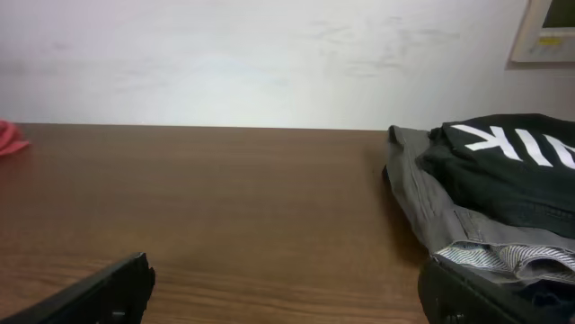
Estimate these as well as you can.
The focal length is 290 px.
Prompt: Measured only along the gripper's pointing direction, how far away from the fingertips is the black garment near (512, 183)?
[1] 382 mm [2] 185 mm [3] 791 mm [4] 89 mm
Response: 2

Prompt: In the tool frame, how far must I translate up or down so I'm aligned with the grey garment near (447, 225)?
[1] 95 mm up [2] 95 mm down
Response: 2

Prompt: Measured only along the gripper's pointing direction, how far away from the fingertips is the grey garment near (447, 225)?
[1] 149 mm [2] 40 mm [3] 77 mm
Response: 1

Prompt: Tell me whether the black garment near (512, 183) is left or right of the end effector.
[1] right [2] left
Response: 1

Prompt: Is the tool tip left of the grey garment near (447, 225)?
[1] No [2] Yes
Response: 2

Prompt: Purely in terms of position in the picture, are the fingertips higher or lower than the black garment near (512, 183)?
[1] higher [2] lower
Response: 2

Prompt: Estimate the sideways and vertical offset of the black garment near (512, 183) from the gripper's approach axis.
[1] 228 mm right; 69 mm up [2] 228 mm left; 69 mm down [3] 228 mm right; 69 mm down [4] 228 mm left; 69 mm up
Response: 3

